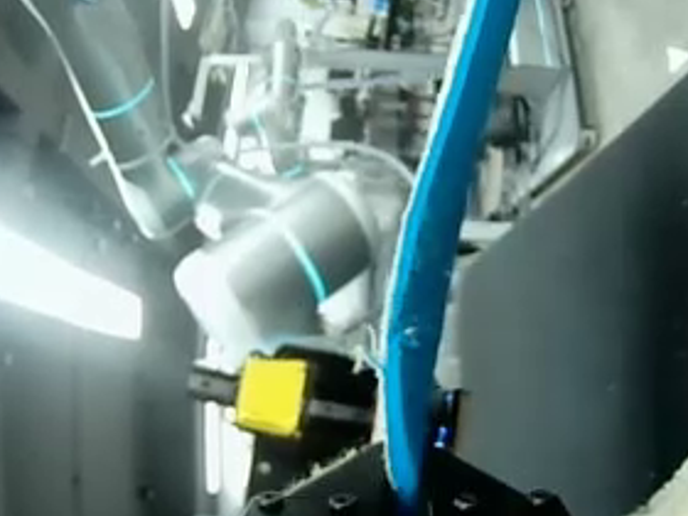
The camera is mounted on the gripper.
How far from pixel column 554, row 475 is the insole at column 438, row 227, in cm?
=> The distance is about 38.2 centimeters.
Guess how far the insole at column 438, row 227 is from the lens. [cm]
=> Roughly 8.7 centimeters from the viewpoint.
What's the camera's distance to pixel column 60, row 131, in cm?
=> Close to 289.5 centimeters.
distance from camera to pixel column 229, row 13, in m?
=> It's 4.907 meters away.
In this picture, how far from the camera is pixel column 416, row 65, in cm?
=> 209.6 centimeters or so.
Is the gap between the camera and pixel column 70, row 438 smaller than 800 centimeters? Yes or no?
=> Yes
